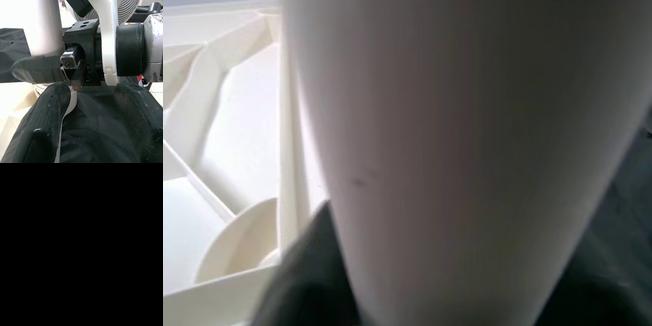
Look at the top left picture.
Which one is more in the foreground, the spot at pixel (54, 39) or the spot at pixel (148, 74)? spot at pixel (148, 74)
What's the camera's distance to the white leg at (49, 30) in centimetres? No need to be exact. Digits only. 12
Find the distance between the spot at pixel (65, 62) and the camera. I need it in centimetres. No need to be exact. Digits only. 10
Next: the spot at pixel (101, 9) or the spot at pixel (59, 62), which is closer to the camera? spot at pixel (101, 9)
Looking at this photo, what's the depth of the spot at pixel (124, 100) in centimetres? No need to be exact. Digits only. 9
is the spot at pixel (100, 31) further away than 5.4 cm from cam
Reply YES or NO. YES
